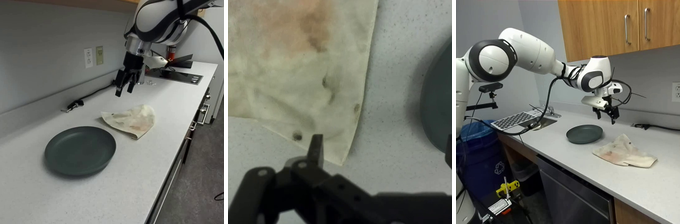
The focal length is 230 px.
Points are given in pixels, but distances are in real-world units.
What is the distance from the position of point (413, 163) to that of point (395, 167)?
0.120 ft

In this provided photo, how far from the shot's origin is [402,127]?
0.377 meters

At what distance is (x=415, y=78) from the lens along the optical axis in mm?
334

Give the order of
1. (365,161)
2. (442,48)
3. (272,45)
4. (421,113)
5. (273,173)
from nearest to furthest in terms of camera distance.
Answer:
(273,173) < (272,45) < (442,48) < (421,113) < (365,161)

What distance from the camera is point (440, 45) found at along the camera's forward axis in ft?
1.028

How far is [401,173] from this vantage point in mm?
432

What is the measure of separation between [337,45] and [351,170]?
0.738ft

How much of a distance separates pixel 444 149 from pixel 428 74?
13.4 cm

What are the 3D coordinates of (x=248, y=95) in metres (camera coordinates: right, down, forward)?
(-0.120, -0.021, 0.297)

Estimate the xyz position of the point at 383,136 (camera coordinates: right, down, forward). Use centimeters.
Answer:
(7.3, 4.1, 38.0)

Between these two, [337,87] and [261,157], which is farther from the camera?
[261,157]

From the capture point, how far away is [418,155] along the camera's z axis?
0.414m

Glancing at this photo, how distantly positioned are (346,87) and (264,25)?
0.428 feet

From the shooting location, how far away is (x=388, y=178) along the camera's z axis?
1.426 feet

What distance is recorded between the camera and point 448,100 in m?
0.353

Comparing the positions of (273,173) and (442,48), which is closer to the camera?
(273,173)

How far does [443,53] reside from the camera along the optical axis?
31.1 cm

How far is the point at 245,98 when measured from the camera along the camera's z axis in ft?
0.974

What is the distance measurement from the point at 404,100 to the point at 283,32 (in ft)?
0.652

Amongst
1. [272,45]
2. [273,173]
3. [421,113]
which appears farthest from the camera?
[421,113]

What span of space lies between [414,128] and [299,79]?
0.673 ft

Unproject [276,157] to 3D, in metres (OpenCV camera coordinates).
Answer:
(-0.101, 0.073, 0.365)
